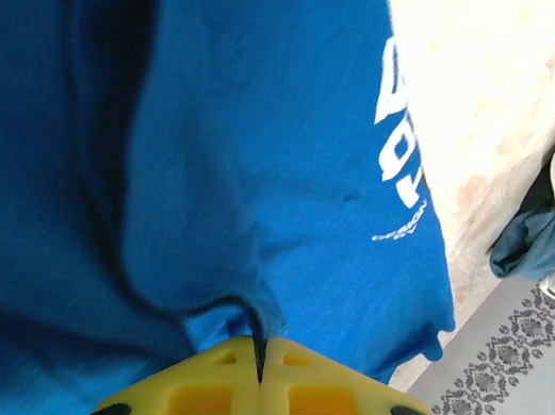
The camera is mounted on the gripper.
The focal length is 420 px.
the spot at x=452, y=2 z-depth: 16.8 cm
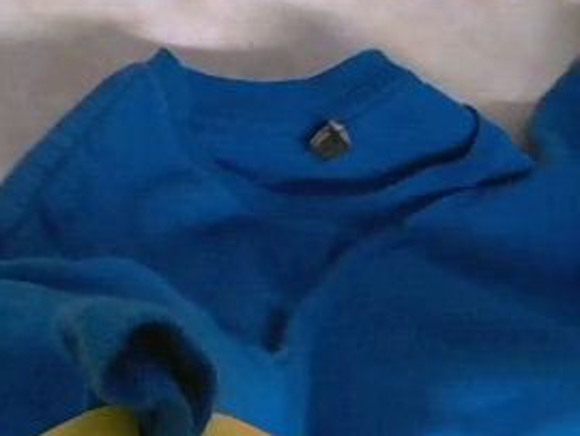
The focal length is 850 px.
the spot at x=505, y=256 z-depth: 40.9 cm
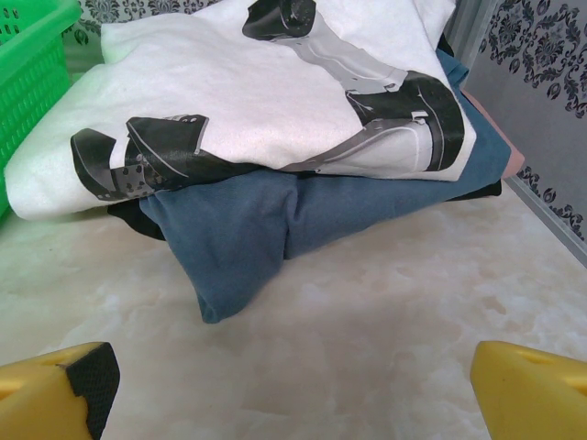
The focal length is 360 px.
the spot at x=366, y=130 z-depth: 18.7 cm
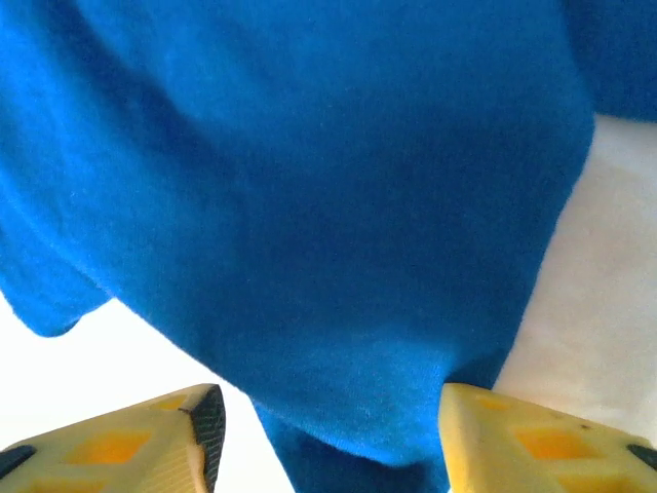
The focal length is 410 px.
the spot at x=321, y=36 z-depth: 6.8 cm
